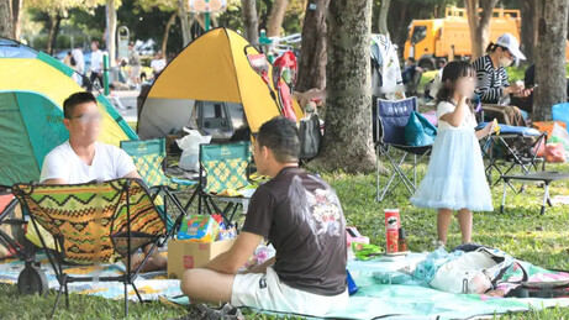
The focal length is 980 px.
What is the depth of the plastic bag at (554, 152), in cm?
1266.4
